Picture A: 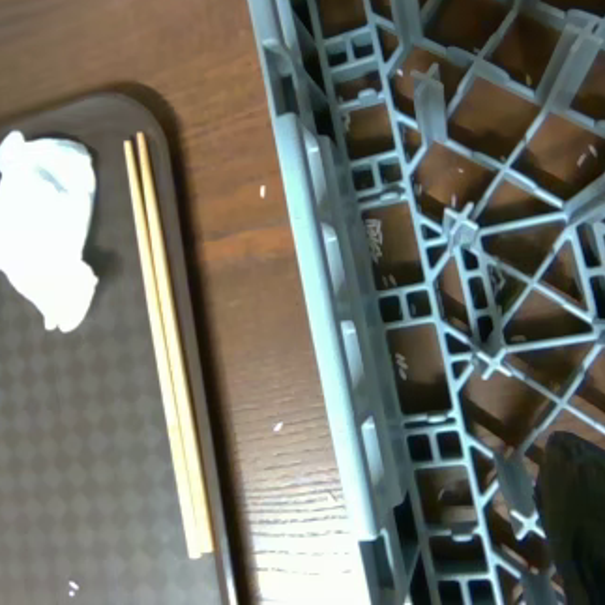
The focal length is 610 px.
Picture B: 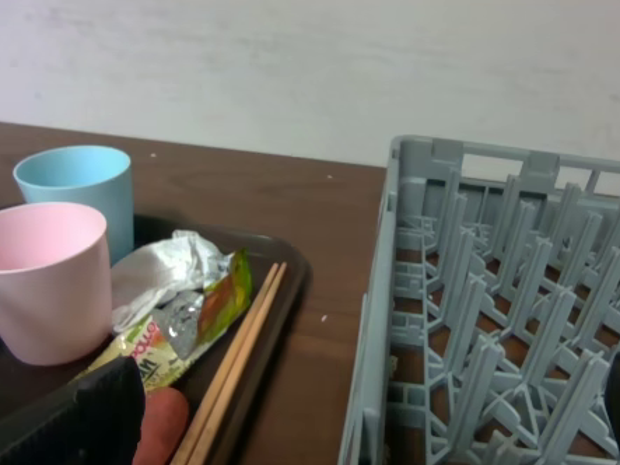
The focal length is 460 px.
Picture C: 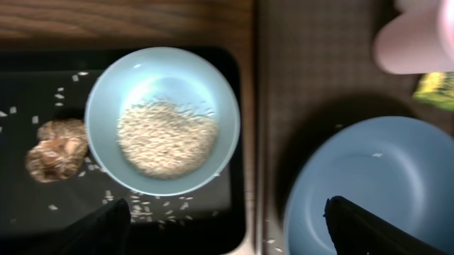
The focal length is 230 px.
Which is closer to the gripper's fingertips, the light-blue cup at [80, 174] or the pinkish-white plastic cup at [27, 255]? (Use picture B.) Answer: The pinkish-white plastic cup
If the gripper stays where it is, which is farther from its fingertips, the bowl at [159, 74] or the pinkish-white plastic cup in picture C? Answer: The pinkish-white plastic cup
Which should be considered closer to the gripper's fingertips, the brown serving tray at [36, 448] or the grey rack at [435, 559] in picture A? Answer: The grey rack
